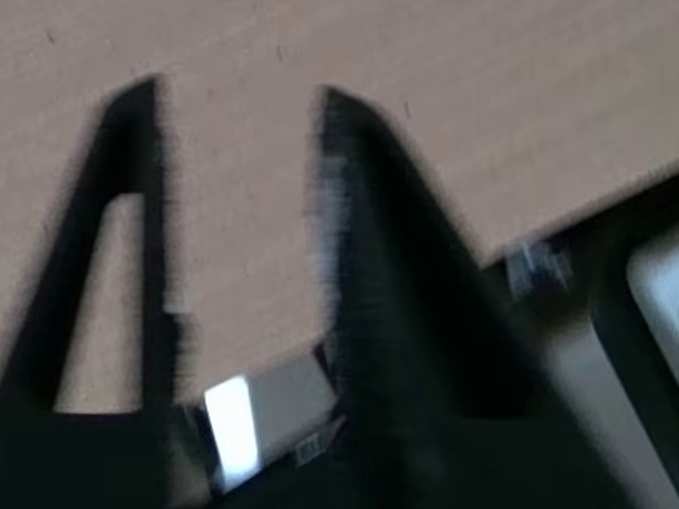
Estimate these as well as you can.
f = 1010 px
What's the range from the camera to the point at column 534, row 48? -> Maybe 34.2cm.
What's the range from the camera to the point at column 45, row 147? -> Maybe 30.1cm.
What's the range from the camera to the point at column 191, row 71? -> Maybe 31.0cm.
What's the range from the camera to the point at column 99, row 71? -> Maybe 30.1cm.
What's the range from the camera to the point at column 667, row 183? -> Maybe 37.7cm.
What's the range from the camera to the point at column 438, row 40? -> Maybe 33.2cm.
The point at column 508, row 61 is less than 10cm from camera, true? Answer yes or no. -> No
Measure the point at column 534, row 48 to the point at column 667, row 183, straight line. -> About 7.4cm apart.
